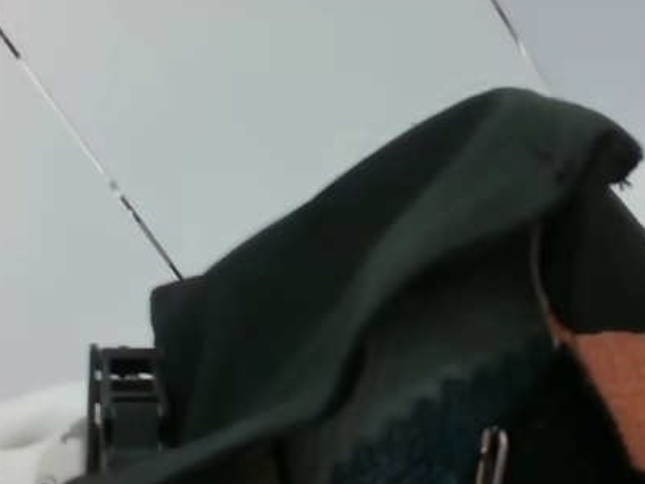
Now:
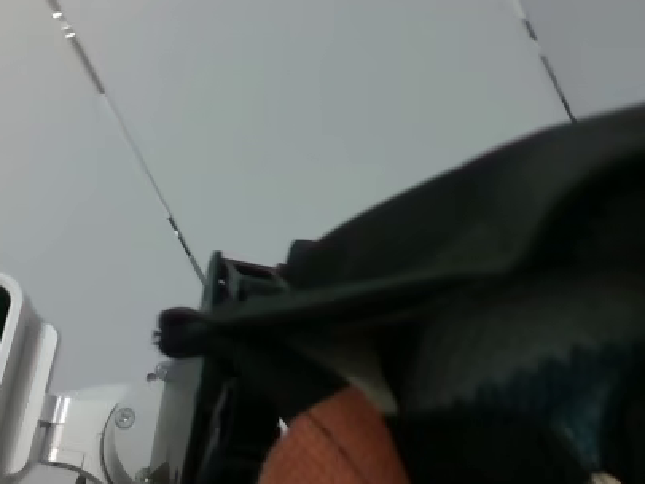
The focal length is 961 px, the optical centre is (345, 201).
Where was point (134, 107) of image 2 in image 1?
[57, 71]
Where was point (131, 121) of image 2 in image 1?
[55, 86]
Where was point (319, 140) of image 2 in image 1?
[254, 84]
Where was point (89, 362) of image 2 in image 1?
[46, 335]
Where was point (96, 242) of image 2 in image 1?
[36, 215]
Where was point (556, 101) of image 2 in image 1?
[492, 15]
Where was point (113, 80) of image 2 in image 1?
[31, 45]
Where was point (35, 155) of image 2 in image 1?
out of view
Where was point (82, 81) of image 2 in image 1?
out of view
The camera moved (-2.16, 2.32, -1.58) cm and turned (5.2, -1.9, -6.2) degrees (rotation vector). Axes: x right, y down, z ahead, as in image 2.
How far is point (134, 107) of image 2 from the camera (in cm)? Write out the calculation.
In image 1: (57, 71)
Lens distortion: small
Corrected for the turn = (57, 71) rotated by (-5.2, 1.9, 6.2) degrees = (105, 132)
Disparity in x = 105 − 134 = -29 px
Pixels from centre = 105 − 345 = -240 px
Depth = (focal length × move right − pixels from centre × move ahead) / disparity = (961 × (-2.16) − (-240) × (-1.58)) / (-29) = (-2075.76 − 379.2) / (-29) = -2454.96 / (-29) = 84.7 cm
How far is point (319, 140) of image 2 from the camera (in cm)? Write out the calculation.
In image 1: (254, 84)
Lens distortion: small
Corrected for the turn = (254, 84) rotated by (-5.2, 1.9, 6.2) degrees = (295, 164)
Disparity in x = 295 − 319 = -24 px
Pixels from centre = 295 − 345 = -50 px
Depth = (focal length × move right − pixels from centre × move ahead) / disparity = (961 × (-2.16) − (-50) × (-1.58)) / (-24) = (-2075.76 − 79) / (-24) = -2154.76 / (-24) = 89.8 cm
